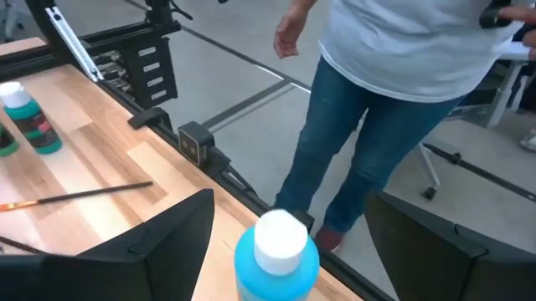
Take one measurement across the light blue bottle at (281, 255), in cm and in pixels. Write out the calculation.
Actual size ≈ 4.9 cm
Endpoints: (234, 255), (318, 255)
Size in pixels = 318 - 234 = 84 px
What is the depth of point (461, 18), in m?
0.43
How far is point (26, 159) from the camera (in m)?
0.38
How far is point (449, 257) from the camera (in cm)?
6.4
